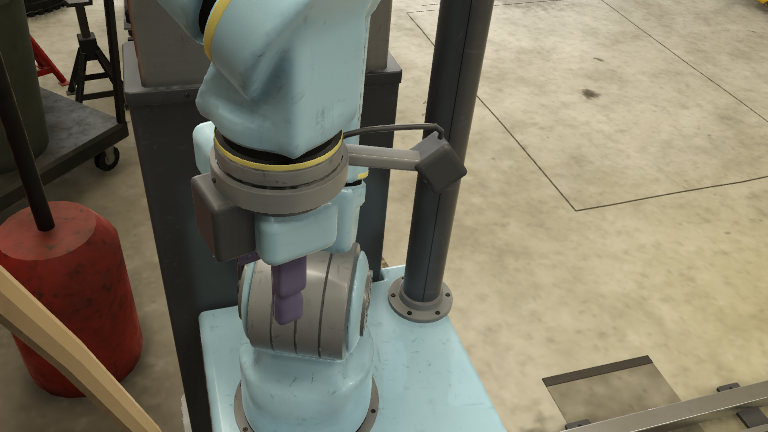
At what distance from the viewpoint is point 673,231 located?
2053mm

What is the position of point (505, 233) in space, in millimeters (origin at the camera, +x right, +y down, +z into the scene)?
(367, 53, 1984)

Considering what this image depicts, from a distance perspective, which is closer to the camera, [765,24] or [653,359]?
[653,359]

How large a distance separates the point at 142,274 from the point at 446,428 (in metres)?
1.22

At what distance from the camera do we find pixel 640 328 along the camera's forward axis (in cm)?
172.3

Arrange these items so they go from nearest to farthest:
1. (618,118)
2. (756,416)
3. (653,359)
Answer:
(756,416) → (653,359) → (618,118)

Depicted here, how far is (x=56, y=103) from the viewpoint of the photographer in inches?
80.57

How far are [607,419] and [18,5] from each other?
5.617 ft

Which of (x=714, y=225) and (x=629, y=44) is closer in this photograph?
(x=714, y=225)

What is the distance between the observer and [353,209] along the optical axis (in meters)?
0.60

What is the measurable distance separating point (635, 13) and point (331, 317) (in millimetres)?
3401

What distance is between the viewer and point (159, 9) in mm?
612

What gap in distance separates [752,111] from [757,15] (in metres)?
1.22

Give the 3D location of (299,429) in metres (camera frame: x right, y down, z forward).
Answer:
(-0.088, 0.221, 0.680)

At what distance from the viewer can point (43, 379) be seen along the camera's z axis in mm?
1395

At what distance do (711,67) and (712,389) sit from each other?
6.388 ft

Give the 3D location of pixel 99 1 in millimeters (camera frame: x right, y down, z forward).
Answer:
(-1336, -1008, 3082)

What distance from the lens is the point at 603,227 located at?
204.2 centimetres

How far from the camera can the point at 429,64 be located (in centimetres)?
282.9

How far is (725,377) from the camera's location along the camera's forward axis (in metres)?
1.62

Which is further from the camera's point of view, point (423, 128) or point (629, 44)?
point (629, 44)

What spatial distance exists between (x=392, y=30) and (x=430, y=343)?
2459mm

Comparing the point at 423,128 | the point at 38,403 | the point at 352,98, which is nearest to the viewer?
the point at 352,98
